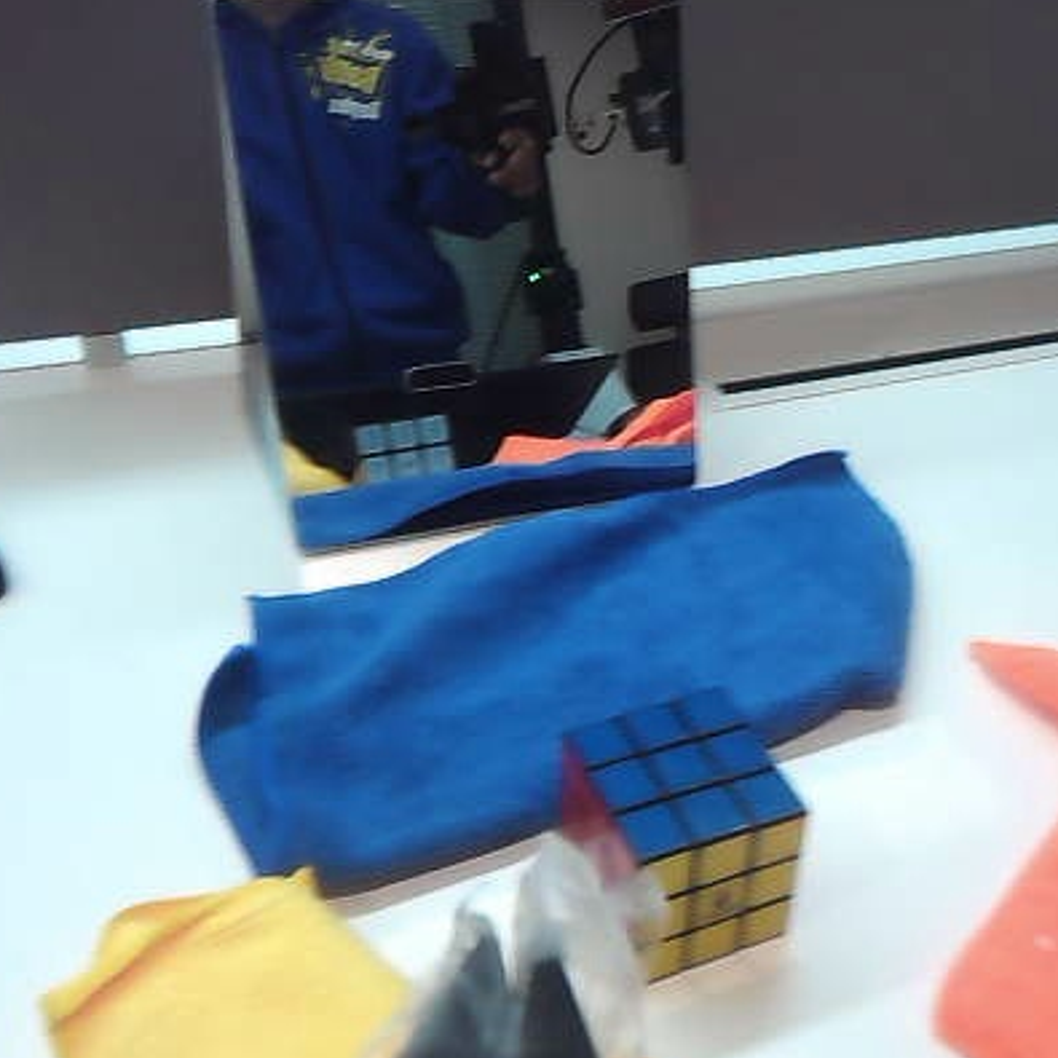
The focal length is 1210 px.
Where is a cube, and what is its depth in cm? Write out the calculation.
Pixel: (687, 831)
Endpoints: (644, 707), (730, 952)
Span in pixels = √((730 - 644)² + (952 - 707)²) = 260 px
Real span ≈ 7.9 cm
Depth = focal length × real span / span in pixels = 1210 × 7.9 / 260 = 36.8 cm
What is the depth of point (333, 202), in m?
0.508
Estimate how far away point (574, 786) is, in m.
0.382
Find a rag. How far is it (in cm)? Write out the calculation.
Pixel: (555, 646)
Endpoints: (204, 776), (911, 568)
Span in pixels = √((911 - 204)² + (776 - 568)²) = 737 px
Real span ≈ 29.8 cm
Depth = focal length × real span / span in pixels = 1210 × 29.8 / 737 = 48.9 cm
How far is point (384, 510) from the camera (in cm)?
55.4
